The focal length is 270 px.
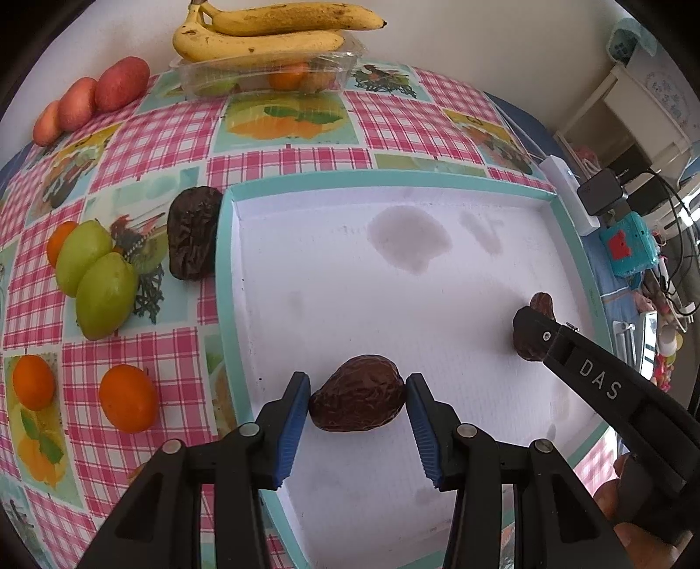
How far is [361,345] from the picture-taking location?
0.144m

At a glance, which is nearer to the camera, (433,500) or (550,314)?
(433,500)

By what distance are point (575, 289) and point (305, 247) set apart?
0.252 m

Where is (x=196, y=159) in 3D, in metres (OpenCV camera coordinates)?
(-0.118, -0.110, 0.152)

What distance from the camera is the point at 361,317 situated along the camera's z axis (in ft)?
0.487

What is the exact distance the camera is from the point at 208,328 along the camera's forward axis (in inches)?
5.16

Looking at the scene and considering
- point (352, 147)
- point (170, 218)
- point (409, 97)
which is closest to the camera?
point (170, 218)

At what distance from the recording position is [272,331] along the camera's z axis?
0.446 feet

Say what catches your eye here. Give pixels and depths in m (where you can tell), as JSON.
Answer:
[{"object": "back stand bananas", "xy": [262, 32]}, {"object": "dark wrinkled avocado", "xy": [357, 394], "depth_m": 0.107}, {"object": "white tray", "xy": [223, 244], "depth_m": 0.115}, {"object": "clear plastic box", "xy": [267, 74]}]

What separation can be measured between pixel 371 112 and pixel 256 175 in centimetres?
13.6

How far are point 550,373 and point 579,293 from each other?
3.75 inches

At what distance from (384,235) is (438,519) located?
187mm

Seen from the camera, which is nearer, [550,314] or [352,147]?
[550,314]

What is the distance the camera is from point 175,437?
0.110m

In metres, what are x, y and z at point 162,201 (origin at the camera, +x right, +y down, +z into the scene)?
(-0.134, -0.074, 0.142)

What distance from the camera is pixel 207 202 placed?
0.121 m

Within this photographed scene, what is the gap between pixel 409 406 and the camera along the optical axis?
10.8 centimetres

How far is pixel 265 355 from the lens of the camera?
0.432ft
